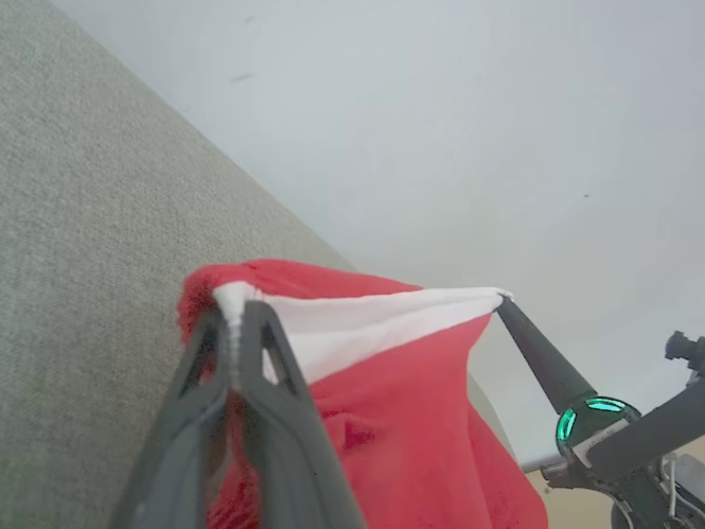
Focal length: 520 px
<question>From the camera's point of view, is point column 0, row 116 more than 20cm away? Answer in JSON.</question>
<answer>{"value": false}</answer>
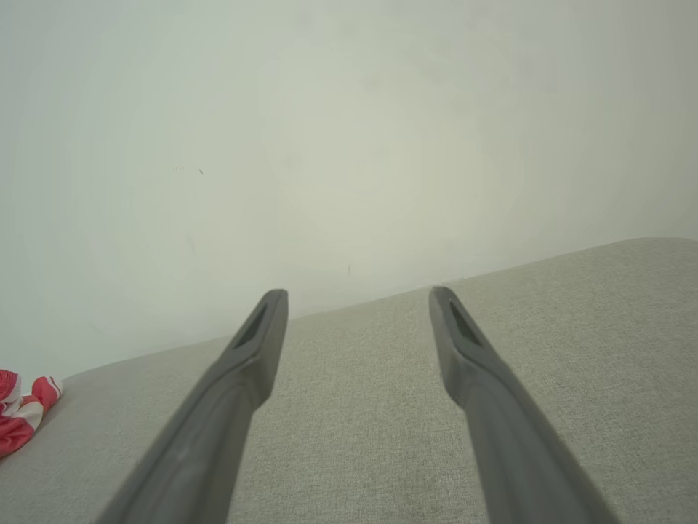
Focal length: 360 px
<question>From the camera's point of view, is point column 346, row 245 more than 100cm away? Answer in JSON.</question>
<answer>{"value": false}</answer>
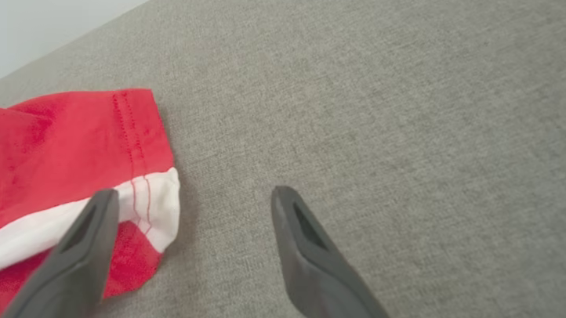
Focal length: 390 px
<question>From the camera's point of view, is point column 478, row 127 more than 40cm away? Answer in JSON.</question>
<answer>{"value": false}</answer>
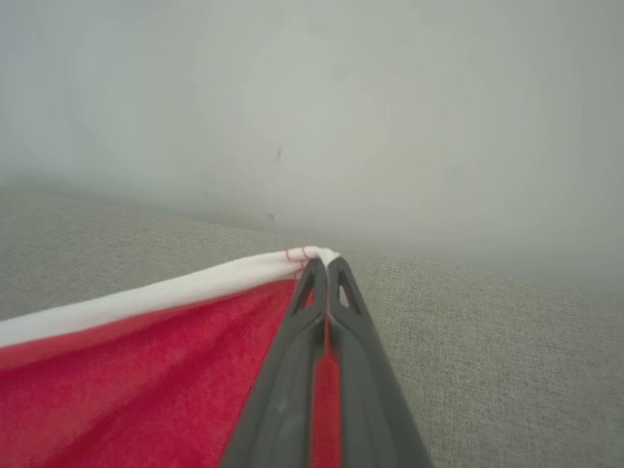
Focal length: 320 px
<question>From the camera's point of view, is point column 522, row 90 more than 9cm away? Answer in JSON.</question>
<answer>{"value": true}</answer>
